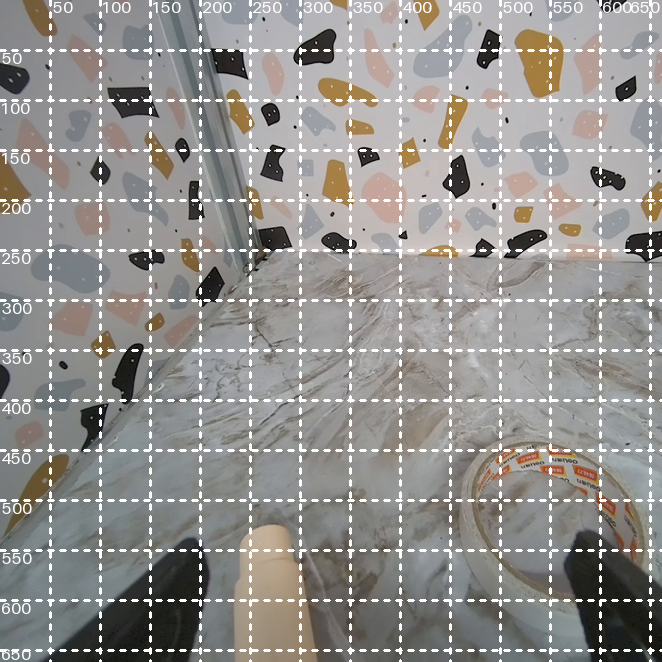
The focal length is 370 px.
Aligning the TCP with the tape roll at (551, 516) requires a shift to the right.
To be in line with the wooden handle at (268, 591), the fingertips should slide 52 millimetres to the left.
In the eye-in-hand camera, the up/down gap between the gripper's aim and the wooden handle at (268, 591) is 80 millimetres down.
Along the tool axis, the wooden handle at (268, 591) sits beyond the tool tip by 43 millimetres.
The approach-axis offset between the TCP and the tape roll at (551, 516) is 87 millimetres.
